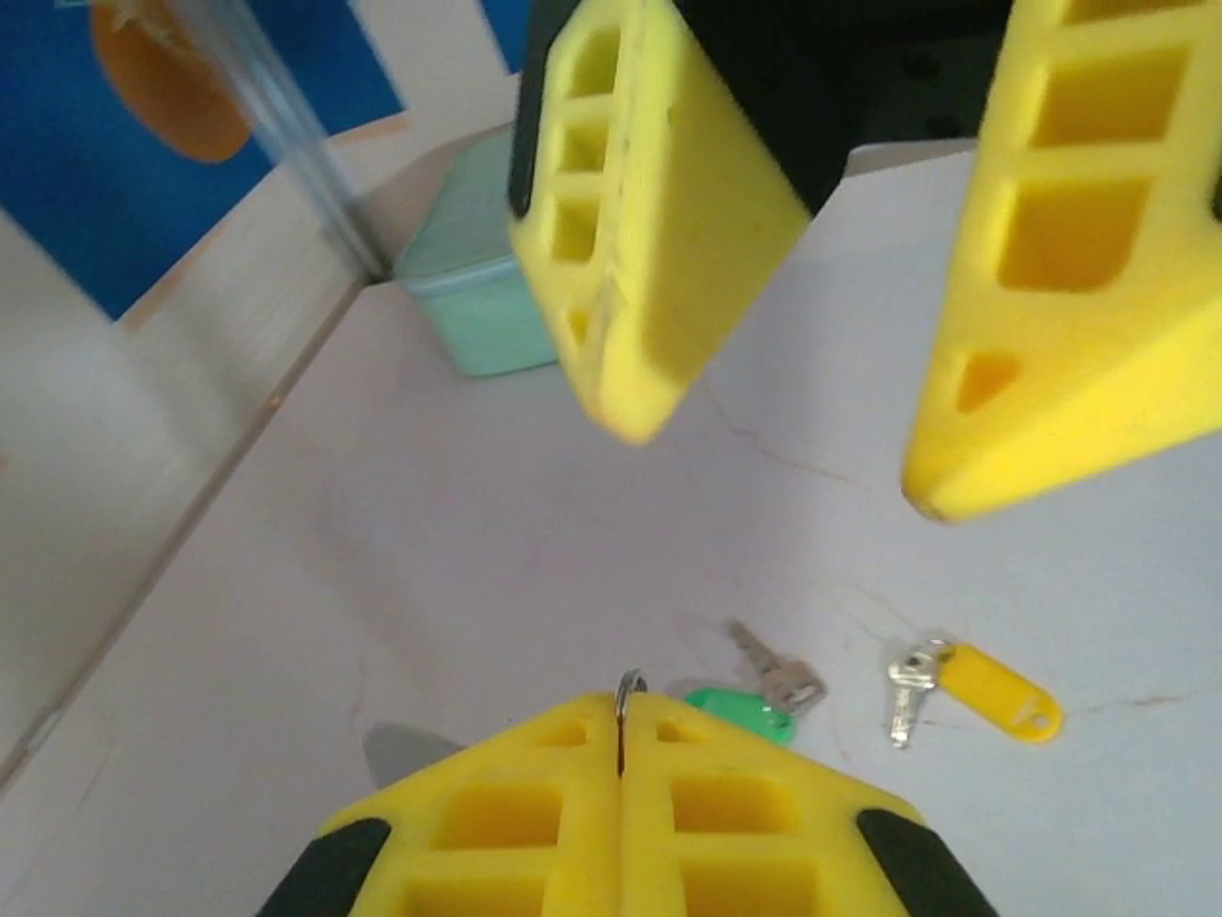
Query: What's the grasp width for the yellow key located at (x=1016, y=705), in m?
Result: 0.021 m
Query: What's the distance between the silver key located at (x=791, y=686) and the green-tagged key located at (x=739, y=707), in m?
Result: 0.023 m
